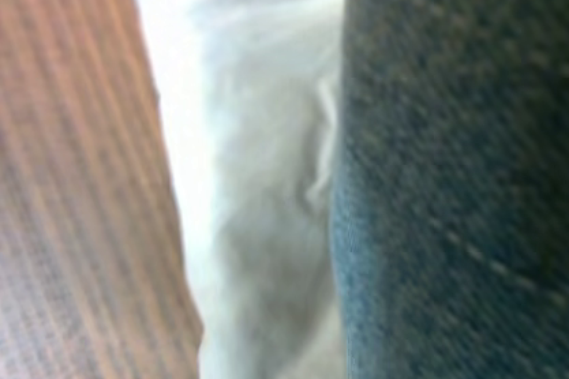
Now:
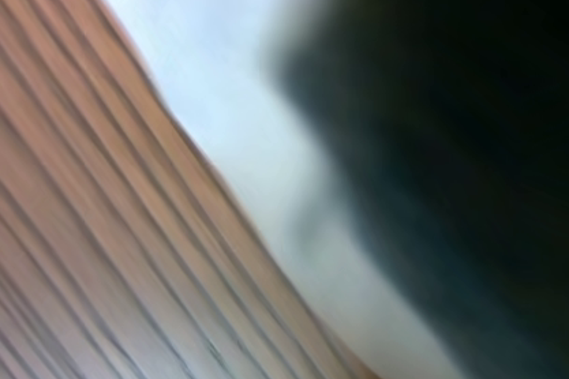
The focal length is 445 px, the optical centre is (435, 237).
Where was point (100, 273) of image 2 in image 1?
[54, 106]
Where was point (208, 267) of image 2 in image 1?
[131, 126]
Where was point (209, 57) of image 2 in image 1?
[173, 15]
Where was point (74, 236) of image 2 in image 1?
[43, 79]
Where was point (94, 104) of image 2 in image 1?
[88, 11]
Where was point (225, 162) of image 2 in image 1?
[164, 73]
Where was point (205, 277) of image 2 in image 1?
[127, 131]
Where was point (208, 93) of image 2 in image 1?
[166, 33]
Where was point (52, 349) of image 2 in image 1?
out of view
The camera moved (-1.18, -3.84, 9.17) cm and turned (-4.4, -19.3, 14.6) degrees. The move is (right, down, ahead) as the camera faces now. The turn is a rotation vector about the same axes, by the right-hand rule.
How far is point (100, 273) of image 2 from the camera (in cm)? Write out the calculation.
In image 1: (54, 106)
Lens distortion: too large to triangulate
Estimated depth ≈ 9.5 cm
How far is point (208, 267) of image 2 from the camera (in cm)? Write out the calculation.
In image 1: (131, 126)
Lens distortion: small
With the camera's turn undone = (131, 126) rotated by (4.4, 19.3, -14.6) degrees = (293, 161)
Shift in y = 161 − 267 = -106 px
Pixels from centre = 161 − 237 = -76 px
Depth = (focal length × move down − pixels from centre × move ahead) ÷ shift = (445 × (-3.84) − (-76) × 9.17) ÷ (-106) = (-1708.8 − (-696.92)) ÷ (-106) = -1011.88 ÷ (-106) = 9.5 cm
